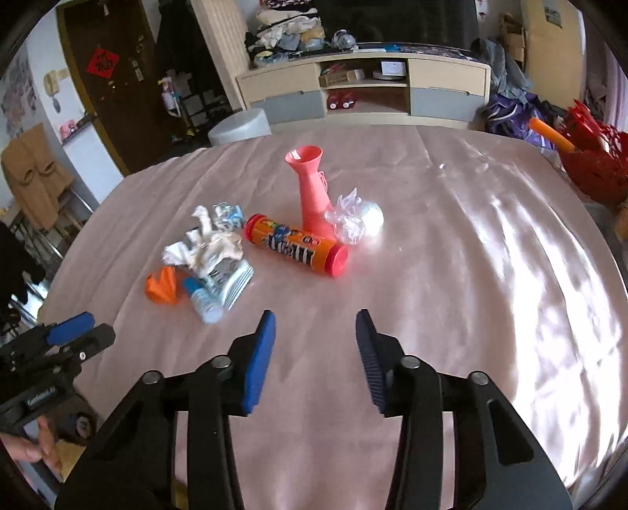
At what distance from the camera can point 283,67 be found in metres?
1.052

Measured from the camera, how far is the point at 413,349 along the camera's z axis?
0.492 ft

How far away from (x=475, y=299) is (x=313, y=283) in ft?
0.444

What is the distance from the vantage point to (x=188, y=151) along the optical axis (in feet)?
5.317

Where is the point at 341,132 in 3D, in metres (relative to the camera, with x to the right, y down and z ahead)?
(0.048, -0.218, 0.377)

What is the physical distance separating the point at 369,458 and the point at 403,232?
7.48 inches

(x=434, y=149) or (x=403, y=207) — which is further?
(x=434, y=149)

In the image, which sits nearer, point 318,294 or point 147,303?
point 318,294

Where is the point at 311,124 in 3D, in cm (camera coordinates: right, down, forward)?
(-1.2, -82.6, 133.2)

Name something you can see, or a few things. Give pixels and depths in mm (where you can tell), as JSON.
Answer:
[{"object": "red basket", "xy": [592, 156]}, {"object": "pink funnel-shaped vase", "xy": [311, 188], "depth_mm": 186}, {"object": "orange wrapper", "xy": [161, 288], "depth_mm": 201}, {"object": "clear plastic wad", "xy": [355, 218]}, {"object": "cabinet", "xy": [364, 93], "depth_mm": 1277}, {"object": "table", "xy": [471, 274], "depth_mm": 173}]

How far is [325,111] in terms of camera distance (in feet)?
4.164

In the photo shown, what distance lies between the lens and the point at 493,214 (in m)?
0.205

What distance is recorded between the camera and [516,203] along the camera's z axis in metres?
0.208

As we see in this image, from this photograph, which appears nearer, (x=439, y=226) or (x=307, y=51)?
(x=439, y=226)

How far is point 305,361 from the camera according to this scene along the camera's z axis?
16.1 cm

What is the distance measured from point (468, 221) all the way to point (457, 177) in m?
0.082

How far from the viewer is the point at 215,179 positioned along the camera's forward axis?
353 millimetres
